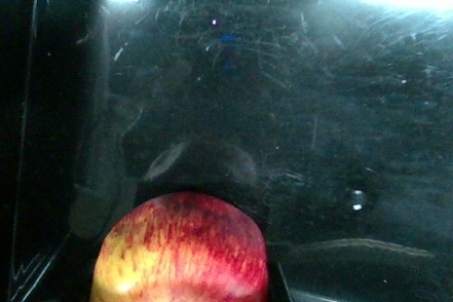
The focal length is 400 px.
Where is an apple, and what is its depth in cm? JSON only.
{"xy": [179, 297], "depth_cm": 11.8}
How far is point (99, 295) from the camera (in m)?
0.12
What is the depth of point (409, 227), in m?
0.17
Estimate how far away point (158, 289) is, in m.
0.12
